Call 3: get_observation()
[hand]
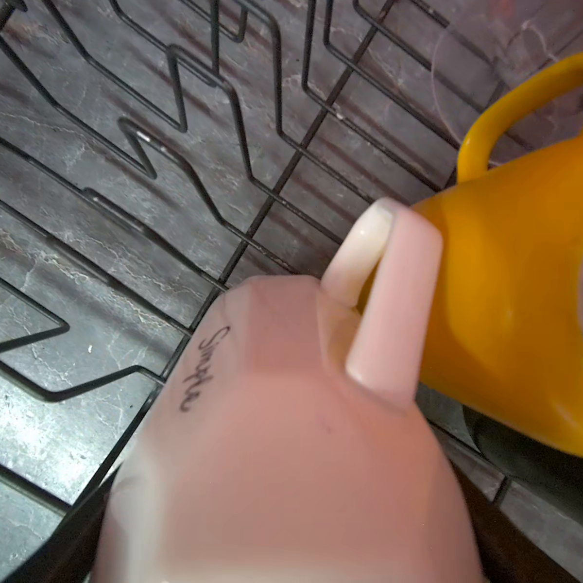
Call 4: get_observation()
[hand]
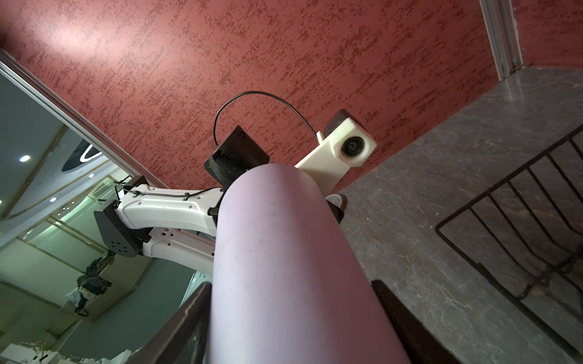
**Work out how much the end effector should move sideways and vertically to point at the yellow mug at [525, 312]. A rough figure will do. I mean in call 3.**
0.06 m to the right, 0.05 m up

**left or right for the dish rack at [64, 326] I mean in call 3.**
left

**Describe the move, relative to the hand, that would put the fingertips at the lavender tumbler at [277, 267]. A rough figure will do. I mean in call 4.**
0.00 m to the left, 0.03 m up, 0.01 m back

